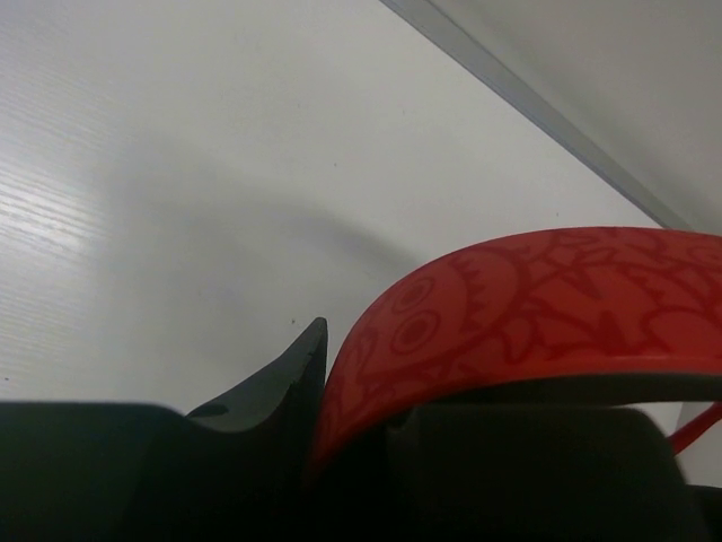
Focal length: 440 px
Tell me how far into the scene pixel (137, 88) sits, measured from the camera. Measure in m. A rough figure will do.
From where the picture was taken, pixel (137, 88) is about 0.28 meters away.
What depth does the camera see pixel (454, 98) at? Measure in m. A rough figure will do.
The camera's distance to pixel (454, 98) comes out to 0.41 meters.
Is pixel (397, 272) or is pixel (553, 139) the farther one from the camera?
Ranking pixel (397, 272) and pixel (553, 139) by depth, the farther comes out as pixel (553, 139).
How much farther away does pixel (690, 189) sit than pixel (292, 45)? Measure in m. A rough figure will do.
Subtracting the depth of pixel (292, 45) from that of pixel (690, 189) gives 0.21 meters.
